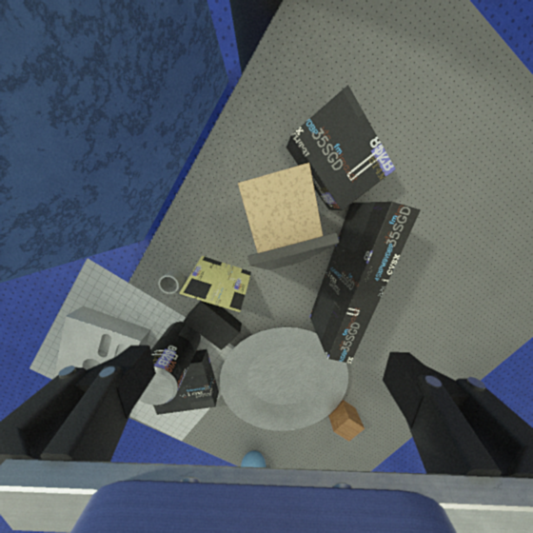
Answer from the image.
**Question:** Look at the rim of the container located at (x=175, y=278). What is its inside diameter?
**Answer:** Approximately 2.8 centimeters

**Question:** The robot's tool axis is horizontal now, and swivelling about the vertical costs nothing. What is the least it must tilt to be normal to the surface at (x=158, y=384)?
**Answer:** Approximately 90 deg

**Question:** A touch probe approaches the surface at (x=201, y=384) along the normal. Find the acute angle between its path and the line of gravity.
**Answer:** Approximately 0 deg

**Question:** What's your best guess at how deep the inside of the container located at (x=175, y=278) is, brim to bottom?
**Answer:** Approximately 2.5 centimeters

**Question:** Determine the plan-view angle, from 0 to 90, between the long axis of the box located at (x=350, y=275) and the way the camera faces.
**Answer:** Approximately 18 deg

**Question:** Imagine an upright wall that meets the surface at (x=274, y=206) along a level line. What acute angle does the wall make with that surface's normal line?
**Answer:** Approximately 0 deg

